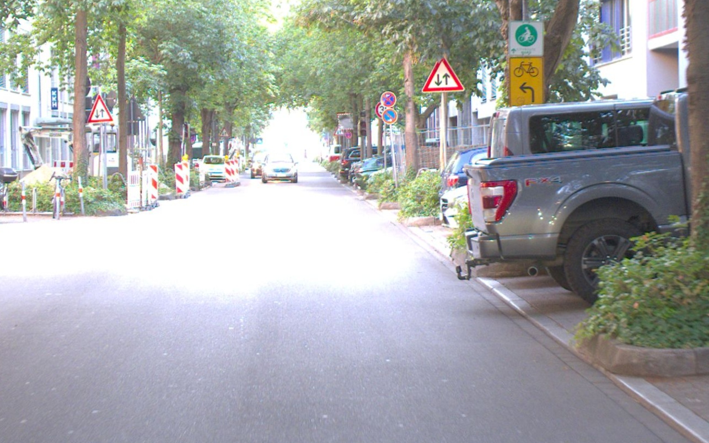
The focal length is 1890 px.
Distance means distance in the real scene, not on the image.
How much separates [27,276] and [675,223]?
8.89 metres

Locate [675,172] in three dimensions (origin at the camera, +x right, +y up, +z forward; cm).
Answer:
(297, 45, 1746)

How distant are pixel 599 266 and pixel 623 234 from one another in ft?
1.24

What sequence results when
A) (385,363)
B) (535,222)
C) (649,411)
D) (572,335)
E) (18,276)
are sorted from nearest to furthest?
1. (649,411)
2. (385,363)
3. (572,335)
4. (535,222)
5. (18,276)

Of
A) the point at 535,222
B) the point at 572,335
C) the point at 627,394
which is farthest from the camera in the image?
the point at 535,222

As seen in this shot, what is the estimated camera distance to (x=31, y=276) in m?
22.8

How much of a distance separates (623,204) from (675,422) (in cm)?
709

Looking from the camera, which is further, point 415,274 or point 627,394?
point 415,274

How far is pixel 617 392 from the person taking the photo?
12.2 meters

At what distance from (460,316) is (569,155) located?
264 cm

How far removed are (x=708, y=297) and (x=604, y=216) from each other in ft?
15.8

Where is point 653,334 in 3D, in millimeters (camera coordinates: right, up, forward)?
(2021, -760, 12792)

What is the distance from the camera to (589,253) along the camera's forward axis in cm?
1750

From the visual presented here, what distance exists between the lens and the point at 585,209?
689 inches

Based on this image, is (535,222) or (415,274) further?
(415,274)

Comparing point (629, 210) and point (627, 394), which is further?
point (629, 210)

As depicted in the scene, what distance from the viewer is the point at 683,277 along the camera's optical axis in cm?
1332

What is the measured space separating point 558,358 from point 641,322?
1053 millimetres

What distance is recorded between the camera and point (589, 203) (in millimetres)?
17463

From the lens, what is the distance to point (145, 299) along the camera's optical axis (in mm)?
19026

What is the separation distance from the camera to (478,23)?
120 feet

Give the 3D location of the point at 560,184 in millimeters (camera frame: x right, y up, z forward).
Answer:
(1908, 342, 17524)

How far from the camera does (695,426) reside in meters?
10.5
